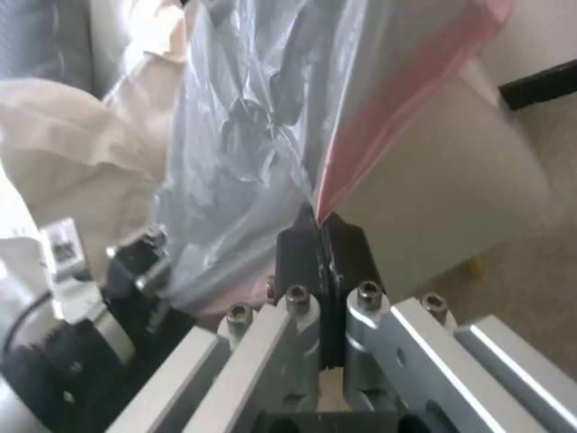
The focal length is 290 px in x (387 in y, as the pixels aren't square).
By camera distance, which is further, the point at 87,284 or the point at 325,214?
the point at 87,284

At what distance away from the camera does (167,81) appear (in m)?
0.599

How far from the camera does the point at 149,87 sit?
57.7cm

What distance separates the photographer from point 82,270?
0.209 metres

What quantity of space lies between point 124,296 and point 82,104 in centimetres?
30.7

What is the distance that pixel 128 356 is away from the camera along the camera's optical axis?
0.706ft

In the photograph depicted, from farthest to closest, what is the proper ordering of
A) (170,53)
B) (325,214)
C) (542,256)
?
(170,53) → (542,256) → (325,214)

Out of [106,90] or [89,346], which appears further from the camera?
[106,90]

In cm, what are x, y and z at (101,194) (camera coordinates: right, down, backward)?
(-28.6, -2.5, -44.3)

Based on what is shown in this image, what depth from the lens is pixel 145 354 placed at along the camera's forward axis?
0.744ft

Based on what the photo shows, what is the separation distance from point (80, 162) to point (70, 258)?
258 mm

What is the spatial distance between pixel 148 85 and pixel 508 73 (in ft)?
2.454

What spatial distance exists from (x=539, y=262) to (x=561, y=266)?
0.025 meters

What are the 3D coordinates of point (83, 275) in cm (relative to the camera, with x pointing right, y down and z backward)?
(-14.8, 3.2, -20.9)

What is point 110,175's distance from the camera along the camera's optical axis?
44.8cm

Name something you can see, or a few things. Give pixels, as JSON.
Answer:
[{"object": "beige trash can", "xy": [445, 204]}]

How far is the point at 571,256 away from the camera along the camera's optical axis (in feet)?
1.462

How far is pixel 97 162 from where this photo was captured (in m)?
0.425
